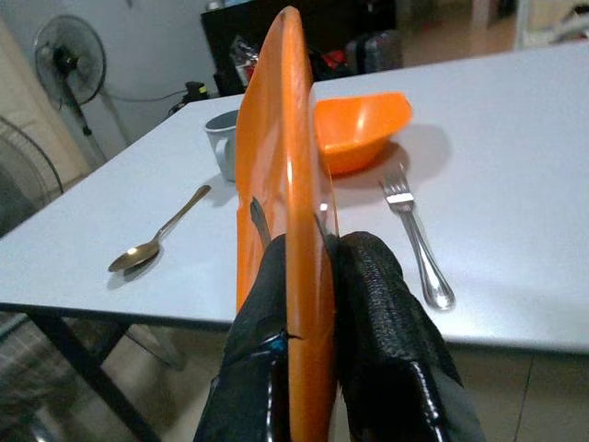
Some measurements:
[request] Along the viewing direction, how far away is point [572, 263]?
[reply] 10.3 inches
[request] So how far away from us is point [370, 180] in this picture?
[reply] 16.8 inches
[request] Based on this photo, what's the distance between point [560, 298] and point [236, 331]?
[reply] 10.2 inches
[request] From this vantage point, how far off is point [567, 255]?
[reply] 10.6 inches
